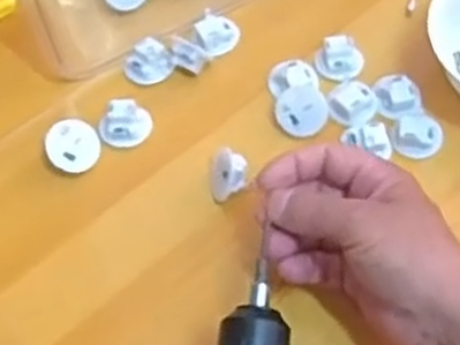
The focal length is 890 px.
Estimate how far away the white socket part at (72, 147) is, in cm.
54.8
